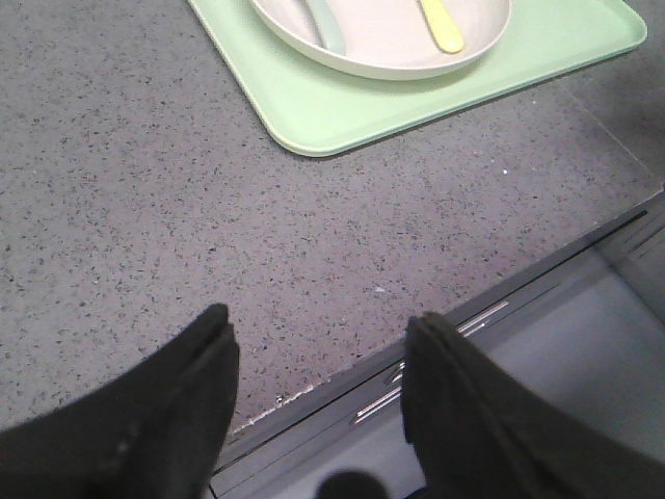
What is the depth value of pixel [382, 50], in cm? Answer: 40.8 cm
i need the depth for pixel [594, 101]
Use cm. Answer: 42.2 cm
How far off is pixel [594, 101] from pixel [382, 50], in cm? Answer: 18.0 cm
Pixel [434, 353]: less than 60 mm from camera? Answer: no
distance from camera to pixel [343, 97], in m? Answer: 0.378 m
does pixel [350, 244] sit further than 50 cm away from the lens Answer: no
